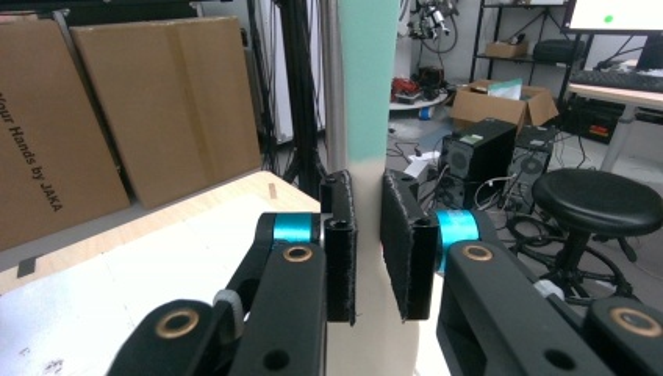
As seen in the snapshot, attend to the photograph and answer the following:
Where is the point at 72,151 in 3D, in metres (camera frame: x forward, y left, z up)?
(1.560, 1.194, 0.174)

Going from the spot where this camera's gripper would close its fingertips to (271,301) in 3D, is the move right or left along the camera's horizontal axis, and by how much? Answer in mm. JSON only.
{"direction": "left", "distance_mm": 19}

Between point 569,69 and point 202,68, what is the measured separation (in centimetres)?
231.5

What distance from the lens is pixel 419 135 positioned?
2507 millimetres

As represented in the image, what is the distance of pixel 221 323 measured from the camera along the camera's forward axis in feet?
0.186

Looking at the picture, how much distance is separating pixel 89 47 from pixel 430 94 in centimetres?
240.4

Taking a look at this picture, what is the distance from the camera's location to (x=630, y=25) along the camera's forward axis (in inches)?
45.63

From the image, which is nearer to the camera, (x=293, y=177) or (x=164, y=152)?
(x=293, y=177)

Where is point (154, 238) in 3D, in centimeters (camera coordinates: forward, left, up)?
(54.6, 28.5, -8.1)

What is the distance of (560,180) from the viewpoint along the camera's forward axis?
99.4 centimetres

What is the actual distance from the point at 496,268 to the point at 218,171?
2060mm

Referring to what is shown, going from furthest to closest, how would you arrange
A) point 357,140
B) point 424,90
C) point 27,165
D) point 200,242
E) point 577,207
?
point 424,90
point 27,165
point 577,207
point 200,242
point 357,140

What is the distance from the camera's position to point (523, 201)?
153.8 centimetres

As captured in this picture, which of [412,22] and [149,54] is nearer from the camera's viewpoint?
[149,54]

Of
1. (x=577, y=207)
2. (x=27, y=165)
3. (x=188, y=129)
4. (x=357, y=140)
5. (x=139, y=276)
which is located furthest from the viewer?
(x=188, y=129)

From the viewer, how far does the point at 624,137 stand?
136.4 centimetres

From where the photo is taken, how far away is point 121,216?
5.720 feet

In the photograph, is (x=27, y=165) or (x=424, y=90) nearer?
(x=27, y=165)

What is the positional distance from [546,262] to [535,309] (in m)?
1.379

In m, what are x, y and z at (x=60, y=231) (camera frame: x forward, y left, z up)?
(1.628, 1.307, -0.205)

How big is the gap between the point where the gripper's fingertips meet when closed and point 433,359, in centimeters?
30.2

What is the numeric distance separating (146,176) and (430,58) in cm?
266.5

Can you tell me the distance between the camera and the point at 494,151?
1.546 m

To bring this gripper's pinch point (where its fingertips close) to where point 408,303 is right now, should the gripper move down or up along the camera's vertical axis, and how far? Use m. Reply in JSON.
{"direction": "down", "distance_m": 0.019}

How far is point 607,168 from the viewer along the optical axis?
1459 millimetres

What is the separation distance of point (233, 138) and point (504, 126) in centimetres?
145.5

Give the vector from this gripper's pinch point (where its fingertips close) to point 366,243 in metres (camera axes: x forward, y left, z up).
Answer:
(0.003, -0.003, -0.010)
